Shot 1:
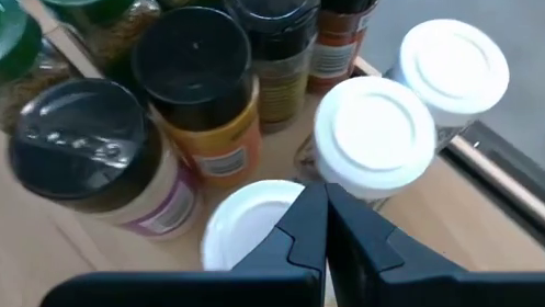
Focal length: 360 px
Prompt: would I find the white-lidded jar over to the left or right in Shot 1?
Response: right

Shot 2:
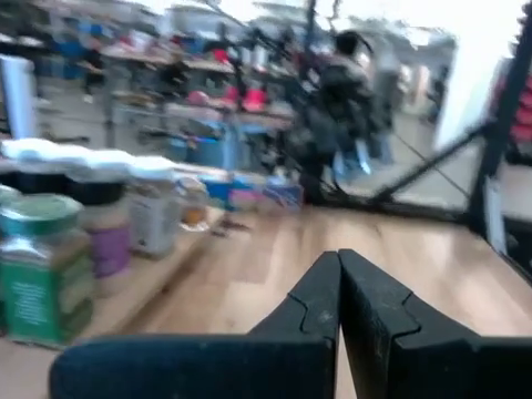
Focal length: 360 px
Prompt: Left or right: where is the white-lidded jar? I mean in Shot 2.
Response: left

